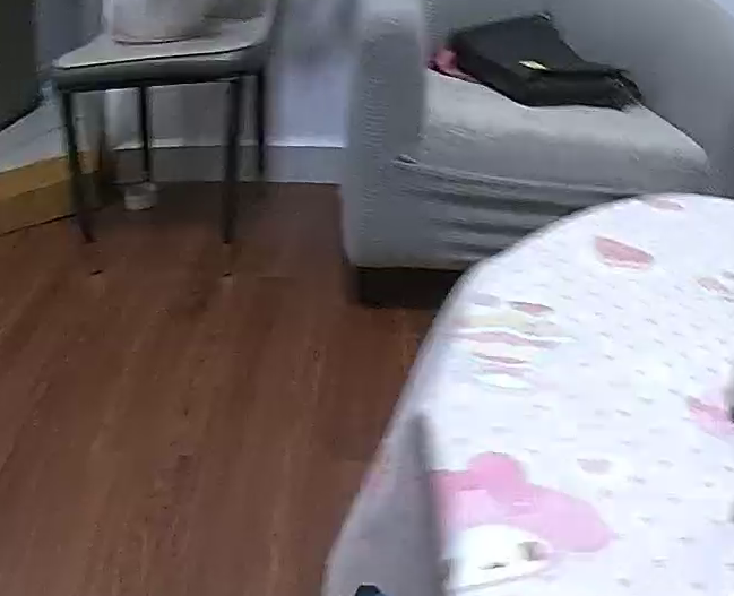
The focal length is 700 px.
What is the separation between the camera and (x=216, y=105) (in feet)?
5.51

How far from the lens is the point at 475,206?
1.08 metres

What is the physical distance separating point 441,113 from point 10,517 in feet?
2.78

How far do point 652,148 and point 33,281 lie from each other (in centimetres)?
121.2

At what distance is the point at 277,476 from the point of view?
2.940ft

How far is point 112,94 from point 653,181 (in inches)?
51.92

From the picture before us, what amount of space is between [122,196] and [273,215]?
0.44m

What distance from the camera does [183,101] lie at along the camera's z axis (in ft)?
5.49

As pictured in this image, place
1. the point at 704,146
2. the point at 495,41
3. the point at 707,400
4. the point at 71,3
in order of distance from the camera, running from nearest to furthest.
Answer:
the point at 707,400, the point at 704,146, the point at 495,41, the point at 71,3

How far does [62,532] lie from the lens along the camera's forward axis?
0.81 metres

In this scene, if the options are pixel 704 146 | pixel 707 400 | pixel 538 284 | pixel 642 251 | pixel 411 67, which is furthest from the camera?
pixel 704 146

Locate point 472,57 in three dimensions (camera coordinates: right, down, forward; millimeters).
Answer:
(180, -472, 1291)

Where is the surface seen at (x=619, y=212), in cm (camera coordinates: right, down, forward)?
(13.7, -5.0, 36.6)

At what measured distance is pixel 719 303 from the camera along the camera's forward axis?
28.7 centimetres

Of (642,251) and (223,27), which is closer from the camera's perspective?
(642,251)

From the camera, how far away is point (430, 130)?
1.04 meters

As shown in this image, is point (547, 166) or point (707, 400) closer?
point (707, 400)

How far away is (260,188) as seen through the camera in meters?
1.73

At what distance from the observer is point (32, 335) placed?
46.69 inches

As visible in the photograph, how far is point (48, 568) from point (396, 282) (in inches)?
31.91

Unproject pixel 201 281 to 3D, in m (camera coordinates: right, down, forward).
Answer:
(-0.324, -0.041, 1.335)

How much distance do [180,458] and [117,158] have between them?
3.527 ft

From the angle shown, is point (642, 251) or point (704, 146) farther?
point (704, 146)
